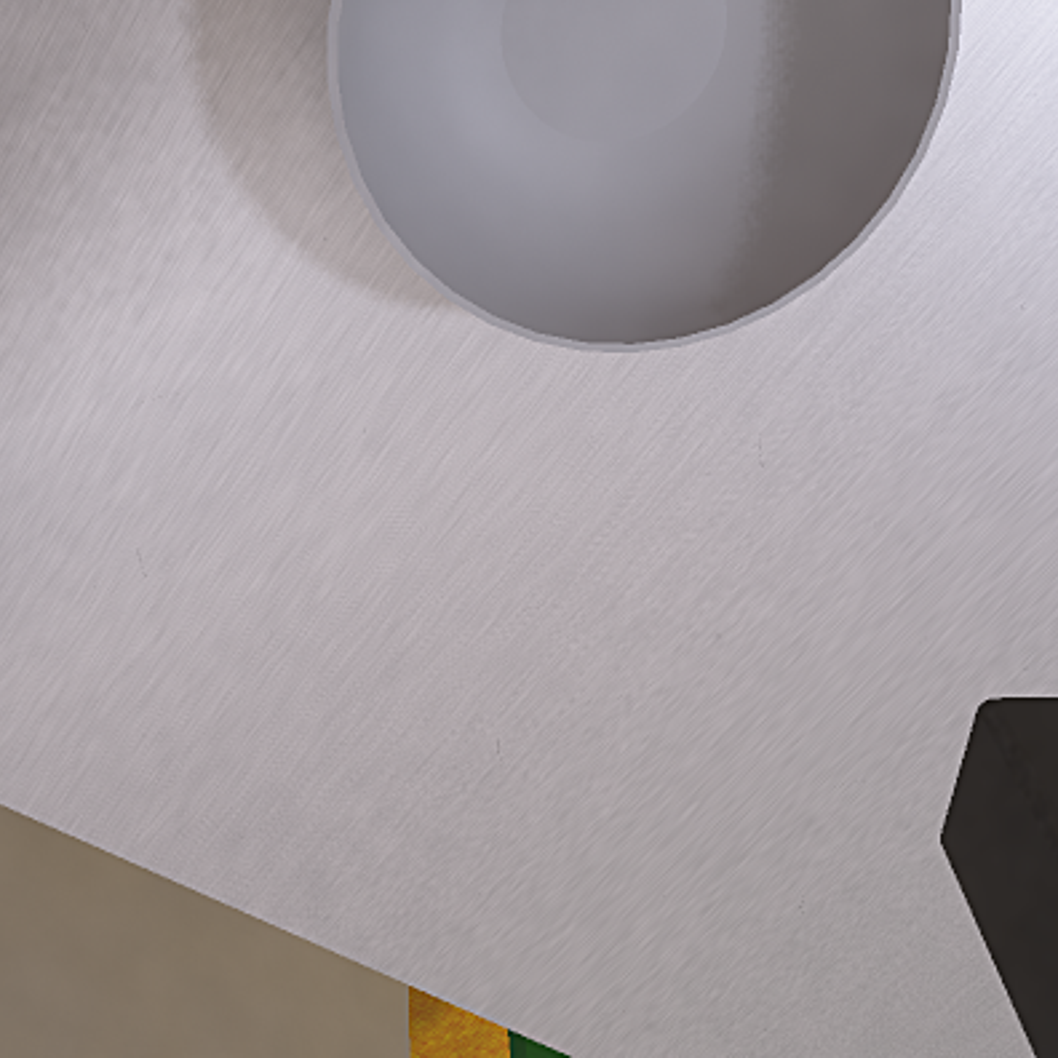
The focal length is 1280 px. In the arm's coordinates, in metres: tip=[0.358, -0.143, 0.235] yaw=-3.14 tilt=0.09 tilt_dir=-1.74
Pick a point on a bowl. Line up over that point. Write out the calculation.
Bowl: at (642, 46)
Going straight down, the gripper lands at: (391, 25)
Gap right in the picture ≈ 0.081 m
Gap up in the picture ≈ -0.012 m
Picture right, in the arm's axes = (cos(yaw), sin(yaw)) = (cos(-3.14), sin(-3.14)) = (-1.000, -0.002)
Picture up, in the arm's axes = (-sin(yaw), cos(yaw)) = (0.002, -1.000)
Move = gap right · picture right + gap up · picture up = 0.081 · (-1.000, -0.002) + (-0.012) · (0.002, -1.000) = (-0.081, 0.012) m
Target = tip + move = (0.358, -0.143) + (-0.081, 0.012) = (0.277, -0.131) m
Distance to move = √((-0.081)² + 0.012²) = 0.082 m
Lined up before the move (within 0.02 m)? 0.082 ≥ 0.02, so no
